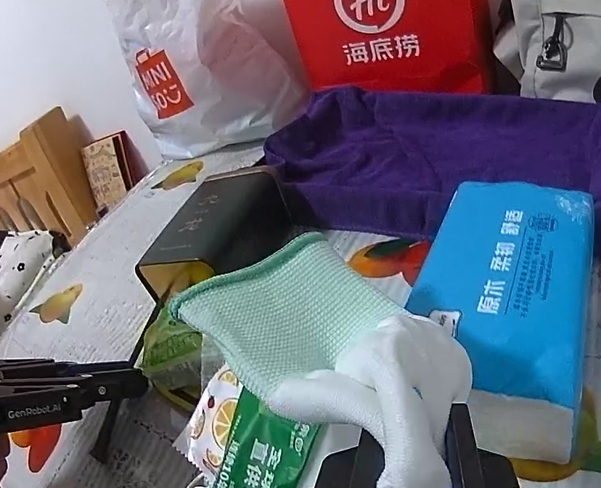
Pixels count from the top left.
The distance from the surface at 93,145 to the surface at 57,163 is 10.2 centimetres.
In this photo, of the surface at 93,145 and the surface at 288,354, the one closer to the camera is the surface at 288,354.
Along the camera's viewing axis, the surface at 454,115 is 45.4 centimetres out.
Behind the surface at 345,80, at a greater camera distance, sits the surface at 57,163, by 42.1 centimetres.
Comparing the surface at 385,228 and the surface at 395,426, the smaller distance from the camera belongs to the surface at 395,426.
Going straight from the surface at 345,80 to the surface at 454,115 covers 15.7 centimetres.
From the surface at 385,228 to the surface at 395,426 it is 26.2 centimetres.
